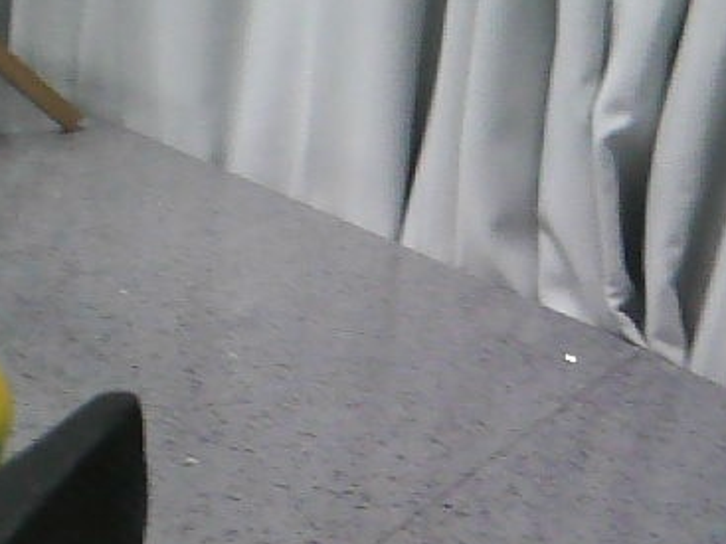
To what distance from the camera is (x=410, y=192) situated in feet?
2.309

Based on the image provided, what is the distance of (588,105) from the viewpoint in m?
0.553

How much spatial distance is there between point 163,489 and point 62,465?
343mm

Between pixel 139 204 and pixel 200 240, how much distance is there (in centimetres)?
7.4

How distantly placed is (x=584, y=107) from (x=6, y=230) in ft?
1.232

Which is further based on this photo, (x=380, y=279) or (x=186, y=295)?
(x=380, y=279)

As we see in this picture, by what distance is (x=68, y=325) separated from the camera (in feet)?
1.799

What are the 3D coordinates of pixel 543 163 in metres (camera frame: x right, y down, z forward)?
(0.116, -0.070, 0.616)

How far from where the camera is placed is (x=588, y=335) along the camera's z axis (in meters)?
0.597

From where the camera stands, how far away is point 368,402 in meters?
0.506

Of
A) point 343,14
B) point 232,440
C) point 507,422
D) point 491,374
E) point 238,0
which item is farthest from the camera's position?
point 238,0

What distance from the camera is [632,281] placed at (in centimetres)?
58.4

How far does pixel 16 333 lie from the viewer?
21.13 inches

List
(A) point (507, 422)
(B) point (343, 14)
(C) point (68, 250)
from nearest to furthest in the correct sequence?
1. (A) point (507, 422)
2. (C) point (68, 250)
3. (B) point (343, 14)

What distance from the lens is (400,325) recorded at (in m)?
0.586

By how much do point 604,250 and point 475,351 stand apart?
10.0cm

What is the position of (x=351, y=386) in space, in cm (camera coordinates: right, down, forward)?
(-0.6, 6.0, 51.8)

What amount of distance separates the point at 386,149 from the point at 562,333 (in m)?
0.190

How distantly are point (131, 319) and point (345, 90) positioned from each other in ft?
0.773

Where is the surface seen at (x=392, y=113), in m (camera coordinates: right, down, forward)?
(0.021, -0.112, 0.680)

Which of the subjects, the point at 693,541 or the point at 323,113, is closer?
the point at 693,541

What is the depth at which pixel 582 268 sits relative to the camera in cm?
60.0

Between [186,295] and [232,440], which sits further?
[186,295]
